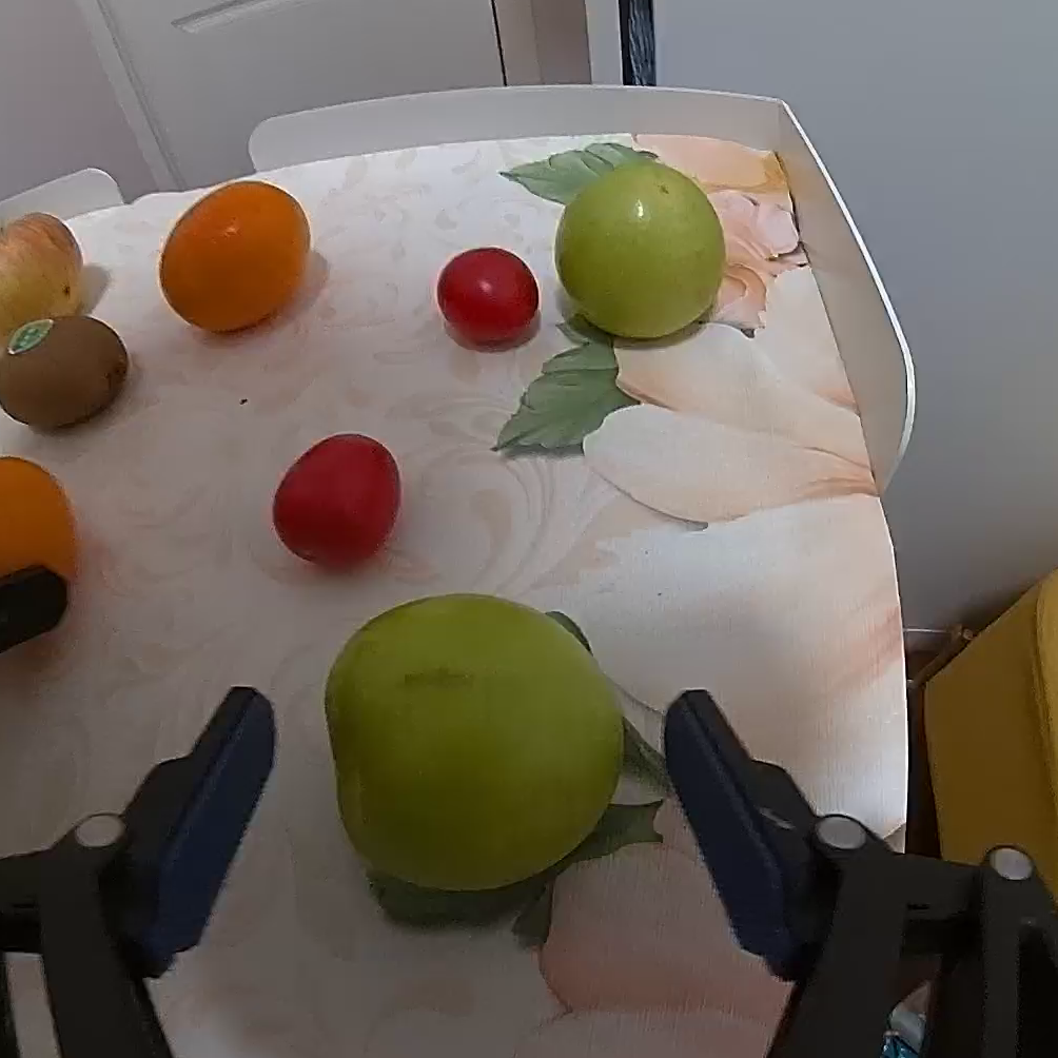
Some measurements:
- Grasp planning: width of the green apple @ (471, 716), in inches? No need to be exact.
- 2 in
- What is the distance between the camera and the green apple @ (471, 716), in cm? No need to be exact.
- 9 cm
